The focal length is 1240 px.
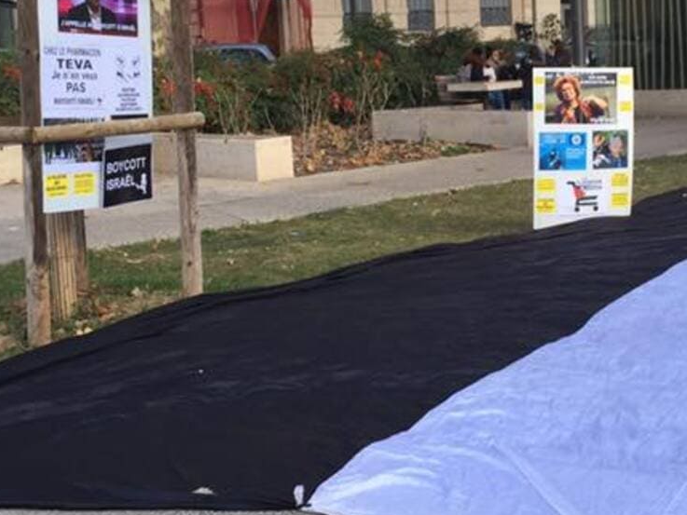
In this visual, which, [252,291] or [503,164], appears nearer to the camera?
[252,291]

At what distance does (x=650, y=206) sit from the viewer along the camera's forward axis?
947cm

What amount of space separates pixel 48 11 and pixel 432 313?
8.24 feet

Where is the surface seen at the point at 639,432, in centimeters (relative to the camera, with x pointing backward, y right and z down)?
(-455, 110, 66)

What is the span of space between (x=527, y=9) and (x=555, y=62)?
16823 millimetres

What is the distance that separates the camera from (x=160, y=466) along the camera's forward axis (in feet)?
16.2

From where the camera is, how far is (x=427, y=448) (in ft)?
15.6

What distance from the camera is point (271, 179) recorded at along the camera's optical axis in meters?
14.5

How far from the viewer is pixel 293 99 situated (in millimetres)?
17354

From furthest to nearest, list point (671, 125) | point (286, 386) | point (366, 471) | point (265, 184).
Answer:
point (671, 125) → point (265, 184) → point (286, 386) → point (366, 471)

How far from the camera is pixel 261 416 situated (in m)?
5.25

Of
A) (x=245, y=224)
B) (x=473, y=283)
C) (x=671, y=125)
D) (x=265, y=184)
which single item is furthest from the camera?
(x=671, y=125)

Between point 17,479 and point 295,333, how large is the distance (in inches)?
69.3

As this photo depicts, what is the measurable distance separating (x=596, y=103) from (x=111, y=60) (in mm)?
3546

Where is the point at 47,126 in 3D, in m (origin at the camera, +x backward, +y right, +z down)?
(-6.67, -1.52, -0.69)

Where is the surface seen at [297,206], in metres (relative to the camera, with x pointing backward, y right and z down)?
(-12.31, -0.44, -0.51)

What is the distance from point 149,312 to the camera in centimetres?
708

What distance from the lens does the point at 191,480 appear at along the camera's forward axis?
4.81 metres

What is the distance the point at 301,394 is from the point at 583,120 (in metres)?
4.12

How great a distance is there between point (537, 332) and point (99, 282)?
11.9 ft

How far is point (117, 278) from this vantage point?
8702mm

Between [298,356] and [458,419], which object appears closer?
[458,419]
